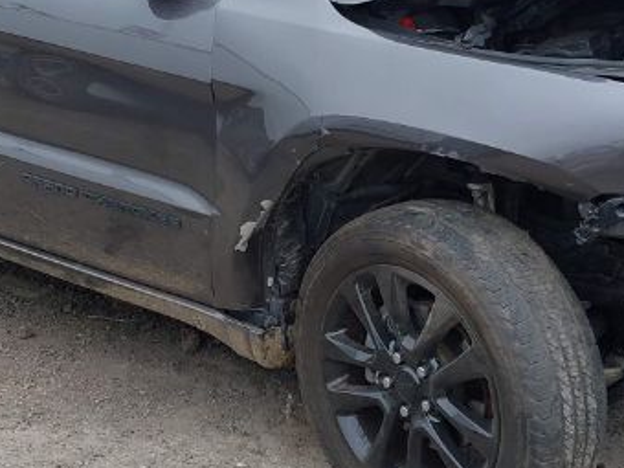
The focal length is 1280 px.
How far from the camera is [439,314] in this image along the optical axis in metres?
3.06

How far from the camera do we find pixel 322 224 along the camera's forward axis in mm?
3509

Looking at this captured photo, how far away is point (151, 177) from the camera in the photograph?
141 inches

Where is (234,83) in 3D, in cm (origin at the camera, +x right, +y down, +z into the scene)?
(-20, -39, 330)

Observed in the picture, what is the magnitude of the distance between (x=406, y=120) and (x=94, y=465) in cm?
145

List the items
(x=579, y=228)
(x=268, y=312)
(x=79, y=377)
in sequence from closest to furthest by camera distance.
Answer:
1. (x=579, y=228)
2. (x=268, y=312)
3. (x=79, y=377)

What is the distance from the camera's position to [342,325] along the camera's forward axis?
334 cm

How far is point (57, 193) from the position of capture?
3.83m

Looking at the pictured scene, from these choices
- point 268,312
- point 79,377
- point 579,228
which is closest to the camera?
point 579,228

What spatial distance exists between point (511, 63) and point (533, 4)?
0.38 meters

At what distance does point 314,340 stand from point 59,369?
129cm

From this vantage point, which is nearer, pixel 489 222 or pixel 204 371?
pixel 489 222

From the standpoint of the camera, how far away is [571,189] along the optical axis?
2.79 meters

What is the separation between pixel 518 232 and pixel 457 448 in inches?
21.8

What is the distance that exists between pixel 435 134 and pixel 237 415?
142 cm

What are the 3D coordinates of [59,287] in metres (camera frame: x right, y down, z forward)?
(-0.97, 0.20, 5.01)

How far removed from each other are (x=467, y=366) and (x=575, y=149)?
0.59m

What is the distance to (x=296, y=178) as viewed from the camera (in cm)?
326

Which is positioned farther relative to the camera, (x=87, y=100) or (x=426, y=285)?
(x=87, y=100)

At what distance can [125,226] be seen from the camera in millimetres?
3687

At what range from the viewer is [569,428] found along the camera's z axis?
9.53 feet

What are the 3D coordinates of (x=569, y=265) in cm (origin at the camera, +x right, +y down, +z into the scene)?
(65, 8, 325)
